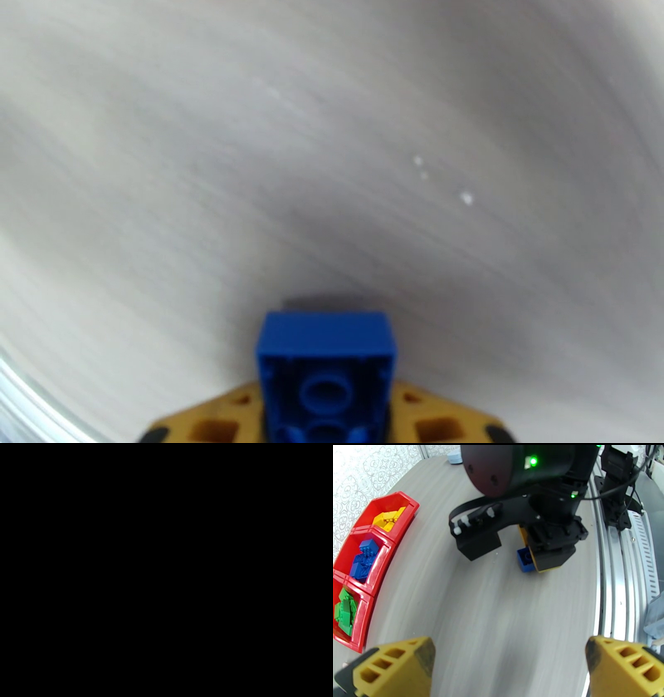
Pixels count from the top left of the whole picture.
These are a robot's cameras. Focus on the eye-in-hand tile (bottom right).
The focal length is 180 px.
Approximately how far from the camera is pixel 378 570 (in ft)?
0.87

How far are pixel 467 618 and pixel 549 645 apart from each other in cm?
12.5

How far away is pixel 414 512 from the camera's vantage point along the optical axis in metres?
0.35

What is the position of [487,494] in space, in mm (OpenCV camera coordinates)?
(-12, -46, 105)

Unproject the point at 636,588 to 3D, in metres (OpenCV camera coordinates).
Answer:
(0.227, 0.040, 0.232)

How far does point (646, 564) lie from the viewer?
9.87 inches

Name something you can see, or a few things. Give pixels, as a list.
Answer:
- green bricks [345,609]

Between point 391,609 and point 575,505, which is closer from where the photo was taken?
point 575,505

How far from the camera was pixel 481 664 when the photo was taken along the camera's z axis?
0.681ft

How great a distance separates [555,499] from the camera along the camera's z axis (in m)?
0.15

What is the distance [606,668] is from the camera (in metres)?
0.06

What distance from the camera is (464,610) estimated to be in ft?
0.82

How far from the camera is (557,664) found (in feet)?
0.65

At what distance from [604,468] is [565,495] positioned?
232 mm

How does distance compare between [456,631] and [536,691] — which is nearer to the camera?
[536,691]

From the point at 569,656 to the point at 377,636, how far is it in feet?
1.10

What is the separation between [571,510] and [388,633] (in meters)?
0.34

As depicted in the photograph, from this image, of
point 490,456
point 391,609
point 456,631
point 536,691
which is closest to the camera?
point 490,456
